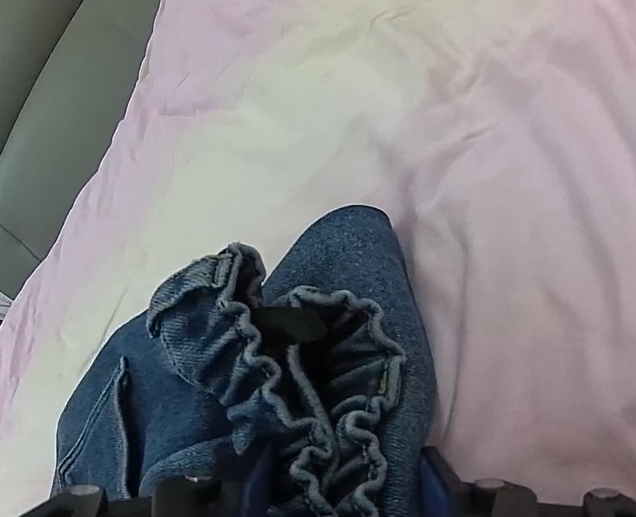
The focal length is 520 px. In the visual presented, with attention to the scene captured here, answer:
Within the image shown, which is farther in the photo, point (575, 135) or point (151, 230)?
point (151, 230)

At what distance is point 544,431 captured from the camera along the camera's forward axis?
0.147 metres

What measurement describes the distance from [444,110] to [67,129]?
96.5cm

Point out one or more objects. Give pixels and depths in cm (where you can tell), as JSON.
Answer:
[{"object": "grey padded headboard", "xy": [22, 58], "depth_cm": 93.0}, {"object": "pants", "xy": [352, 262]}]

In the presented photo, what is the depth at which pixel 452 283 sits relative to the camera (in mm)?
200

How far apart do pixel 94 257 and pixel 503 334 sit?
600mm

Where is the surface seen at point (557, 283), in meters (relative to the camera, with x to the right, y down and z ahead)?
(0.081, 0.007, 0.164)

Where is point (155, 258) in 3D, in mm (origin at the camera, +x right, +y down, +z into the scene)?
(-145, -3, 452)

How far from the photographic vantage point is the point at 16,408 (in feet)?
2.513

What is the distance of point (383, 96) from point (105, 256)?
1.454ft

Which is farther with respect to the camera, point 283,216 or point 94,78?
point 94,78

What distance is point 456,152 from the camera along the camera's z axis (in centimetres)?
22.6

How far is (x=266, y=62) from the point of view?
412 millimetres

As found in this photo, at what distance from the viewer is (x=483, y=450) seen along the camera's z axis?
161 millimetres

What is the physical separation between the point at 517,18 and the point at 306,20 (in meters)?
0.203

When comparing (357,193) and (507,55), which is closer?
(507,55)

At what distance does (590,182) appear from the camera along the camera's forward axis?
0.166 meters

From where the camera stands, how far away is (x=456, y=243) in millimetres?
206
